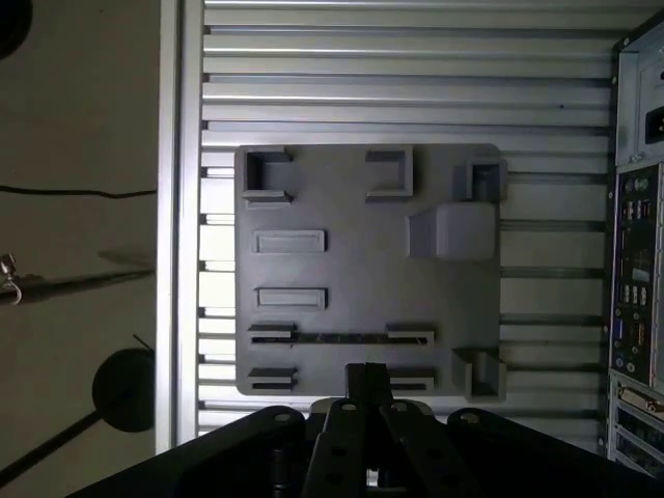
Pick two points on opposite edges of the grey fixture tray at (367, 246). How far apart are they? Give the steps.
Physical size ≈ 21.4 cm
Opposite edges: (237, 272), (499, 272)
Size in the image = 499 - 237 = 262 px
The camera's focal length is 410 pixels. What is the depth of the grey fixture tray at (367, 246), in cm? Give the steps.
Distance = focal length · physical size / size in the image = 410 · 21.4 / 262 = 33.5 cm
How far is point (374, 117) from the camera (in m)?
0.338
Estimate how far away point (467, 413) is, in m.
0.115
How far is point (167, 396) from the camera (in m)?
0.344
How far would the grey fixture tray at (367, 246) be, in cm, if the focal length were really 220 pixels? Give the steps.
Distance = focal length · physical size / size in the image = 220 · 21.4 / 262 = 18.0 cm
